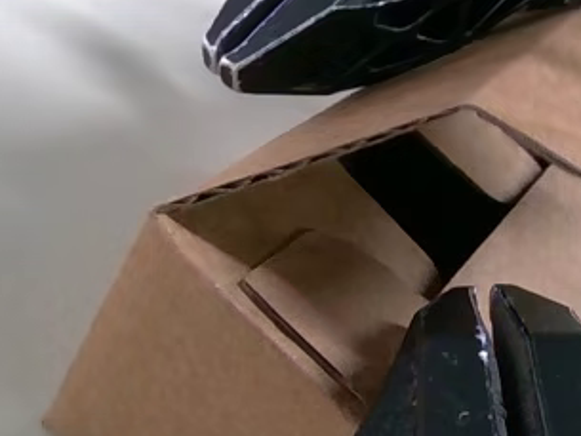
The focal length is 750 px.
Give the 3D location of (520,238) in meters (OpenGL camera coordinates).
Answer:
(0.038, -0.003, -0.120)

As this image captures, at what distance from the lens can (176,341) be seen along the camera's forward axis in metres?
0.108

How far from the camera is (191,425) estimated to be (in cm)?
11.1

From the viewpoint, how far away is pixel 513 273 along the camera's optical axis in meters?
0.114

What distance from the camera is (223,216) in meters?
0.111

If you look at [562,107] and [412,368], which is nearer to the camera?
[412,368]

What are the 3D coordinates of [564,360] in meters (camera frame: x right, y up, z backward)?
(0.026, -0.014, -0.069)

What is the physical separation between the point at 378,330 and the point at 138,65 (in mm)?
134

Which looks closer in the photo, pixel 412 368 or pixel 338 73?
pixel 412 368

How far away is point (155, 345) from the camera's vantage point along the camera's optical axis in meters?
0.111

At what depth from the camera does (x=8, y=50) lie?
198mm

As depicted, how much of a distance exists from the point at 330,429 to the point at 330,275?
23mm

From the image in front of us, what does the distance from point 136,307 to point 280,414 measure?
27mm

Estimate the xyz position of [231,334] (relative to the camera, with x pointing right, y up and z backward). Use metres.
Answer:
(-0.008, -0.015, -0.102)

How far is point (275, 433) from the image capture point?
0.102 metres

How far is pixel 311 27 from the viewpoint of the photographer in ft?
0.351

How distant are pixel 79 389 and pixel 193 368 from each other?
28mm

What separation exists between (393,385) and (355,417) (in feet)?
0.085

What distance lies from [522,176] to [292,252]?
0.204 ft

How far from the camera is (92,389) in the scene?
123mm
